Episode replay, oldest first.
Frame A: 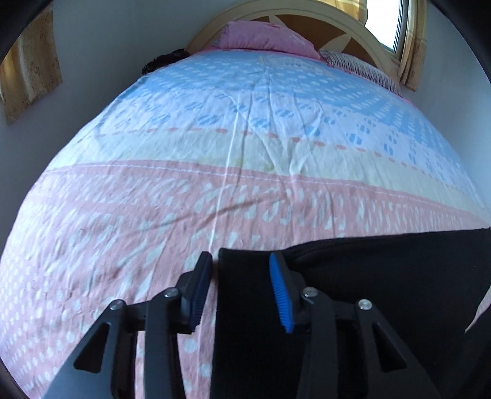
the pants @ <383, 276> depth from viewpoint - 11.5cm
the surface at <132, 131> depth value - 22.2cm
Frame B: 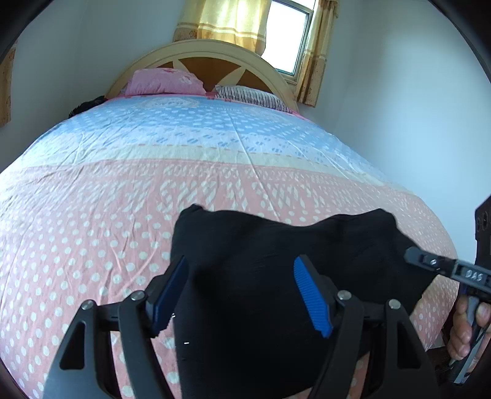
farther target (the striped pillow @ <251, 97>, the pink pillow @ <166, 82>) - the striped pillow
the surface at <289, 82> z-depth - 156.4cm
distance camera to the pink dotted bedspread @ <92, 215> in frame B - 19.3cm
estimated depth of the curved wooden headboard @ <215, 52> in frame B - 123.6cm
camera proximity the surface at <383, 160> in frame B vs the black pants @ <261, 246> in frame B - the black pants @ <261, 246> in frame B
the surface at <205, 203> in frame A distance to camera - 15.4cm
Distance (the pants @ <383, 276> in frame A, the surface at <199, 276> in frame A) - 14.4cm
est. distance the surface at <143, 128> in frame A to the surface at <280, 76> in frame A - 42.3cm
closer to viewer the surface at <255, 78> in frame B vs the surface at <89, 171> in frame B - the surface at <89, 171> in frame B
